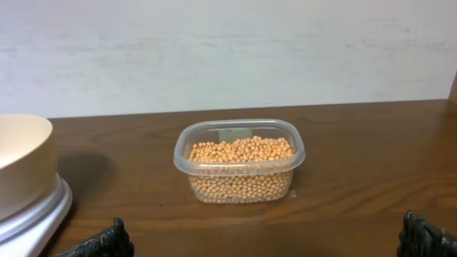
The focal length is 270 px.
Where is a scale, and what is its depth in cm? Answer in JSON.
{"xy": [24, 231], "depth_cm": 28.2}
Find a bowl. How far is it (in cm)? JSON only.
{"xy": [15, 148], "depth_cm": 34.2}
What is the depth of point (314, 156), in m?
0.444
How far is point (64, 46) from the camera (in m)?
0.510
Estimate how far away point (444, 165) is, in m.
0.419
